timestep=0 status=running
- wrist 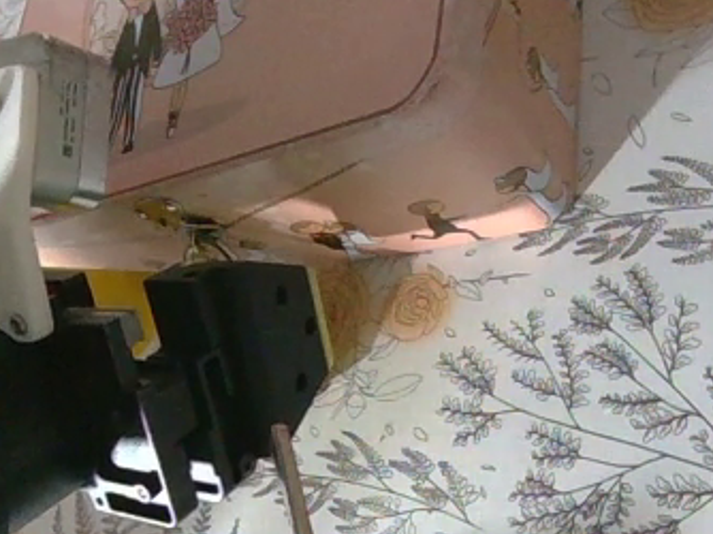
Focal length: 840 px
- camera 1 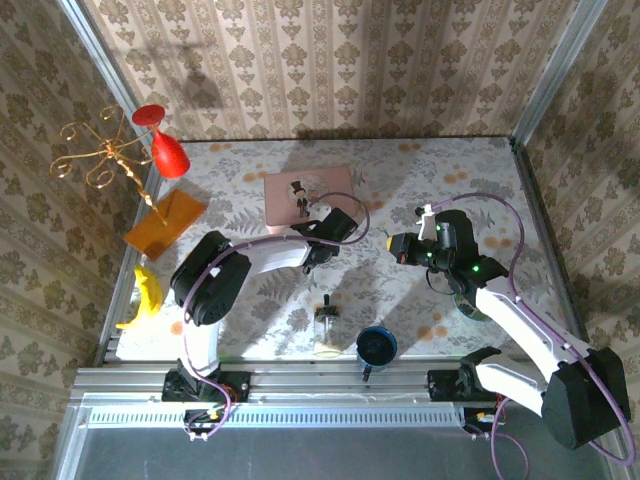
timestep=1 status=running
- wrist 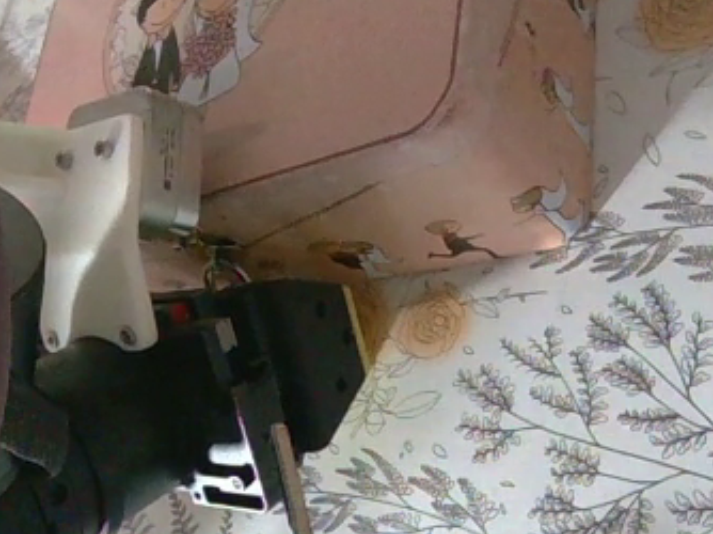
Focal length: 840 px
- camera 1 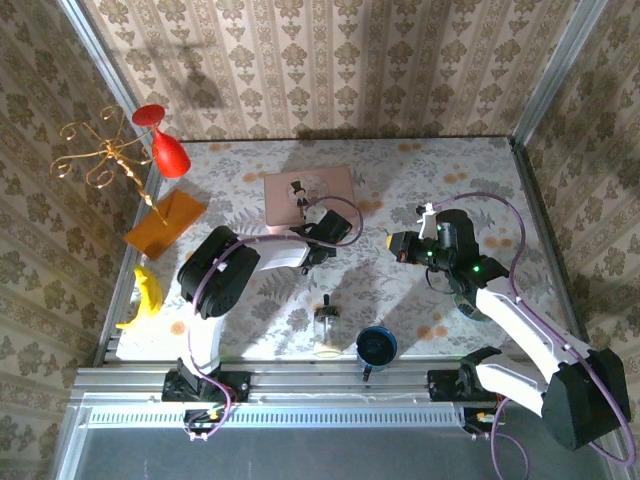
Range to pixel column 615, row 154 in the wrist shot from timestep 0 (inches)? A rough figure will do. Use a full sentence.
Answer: Pixel column 615, row 154 in the wrist shot from timestep 0 has a depth from the camera of 11 in.
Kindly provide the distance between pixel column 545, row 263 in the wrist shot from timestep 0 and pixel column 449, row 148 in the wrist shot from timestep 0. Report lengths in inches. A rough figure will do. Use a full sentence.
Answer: The real-world distance between pixel column 545, row 263 in the wrist shot from timestep 0 and pixel column 449, row 148 in the wrist shot from timestep 0 is approximately 3 in.
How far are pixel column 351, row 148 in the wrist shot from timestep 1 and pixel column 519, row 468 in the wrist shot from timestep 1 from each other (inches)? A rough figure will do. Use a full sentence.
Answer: The real-world distance between pixel column 351, row 148 in the wrist shot from timestep 1 and pixel column 519, row 468 in the wrist shot from timestep 1 is approximately 5 in.
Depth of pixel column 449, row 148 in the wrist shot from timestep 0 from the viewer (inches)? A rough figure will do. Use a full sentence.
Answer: Relative to the camera, pixel column 449, row 148 in the wrist shot from timestep 0 sits at a depth of 9 in.
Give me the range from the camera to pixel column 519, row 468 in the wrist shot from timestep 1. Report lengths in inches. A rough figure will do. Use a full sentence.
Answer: The distance between the camera and pixel column 519, row 468 in the wrist shot from timestep 1 comes out to 11 in.
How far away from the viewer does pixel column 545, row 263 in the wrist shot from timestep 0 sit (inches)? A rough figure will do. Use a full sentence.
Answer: Looking through the camera, pixel column 545, row 263 in the wrist shot from timestep 0 is about 11 in away.
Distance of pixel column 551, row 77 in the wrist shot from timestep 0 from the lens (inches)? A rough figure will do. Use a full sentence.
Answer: Pixel column 551, row 77 in the wrist shot from timestep 0 appears at a camera distance of 11 in.
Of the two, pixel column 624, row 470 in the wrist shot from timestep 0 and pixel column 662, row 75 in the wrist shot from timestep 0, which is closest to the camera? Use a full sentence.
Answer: Of pixel column 662, row 75 in the wrist shot from timestep 0 and pixel column 624, row 470 in the wrist shot from timestep 0, the one nearer the lens is pixel column 624, row 470 in the wrist shot from timestep 0.
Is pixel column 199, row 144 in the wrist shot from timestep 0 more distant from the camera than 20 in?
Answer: nope
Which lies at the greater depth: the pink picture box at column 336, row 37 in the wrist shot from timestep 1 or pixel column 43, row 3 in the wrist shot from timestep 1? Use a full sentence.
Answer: Between the pink picture box at column 336, row 37 in the wrist shot from timestep 1 and pixel column 43, row 3 in the wrist shot from timestep 1, the object deeper in the scene is pixel column 43, row 3 in the wrist shot from timestep 1.
